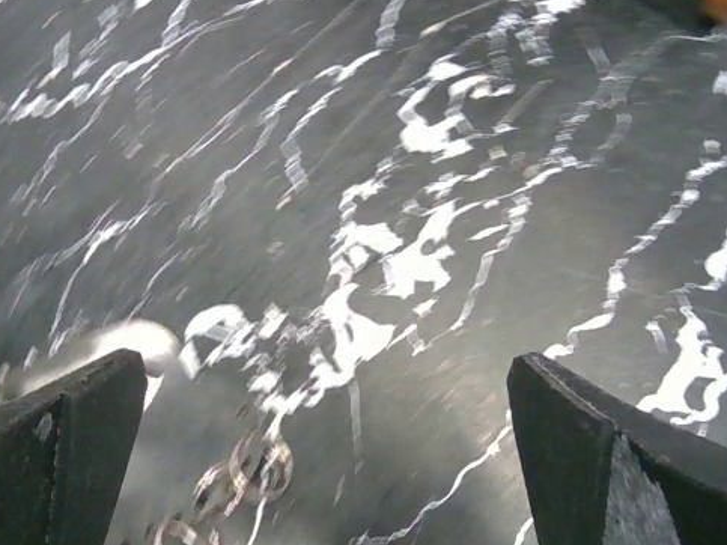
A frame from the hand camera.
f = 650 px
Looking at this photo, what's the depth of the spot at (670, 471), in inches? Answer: Roughly 3.0 in.
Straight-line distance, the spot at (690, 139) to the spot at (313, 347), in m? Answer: About 0.163 m apart.
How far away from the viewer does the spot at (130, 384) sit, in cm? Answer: About 14.0 cm.
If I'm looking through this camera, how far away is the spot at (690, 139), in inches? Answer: Roughly 9.9 in.
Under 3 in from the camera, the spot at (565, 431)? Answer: Nope.
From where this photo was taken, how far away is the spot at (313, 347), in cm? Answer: Roughly 23.7 cm from the viewpoint.
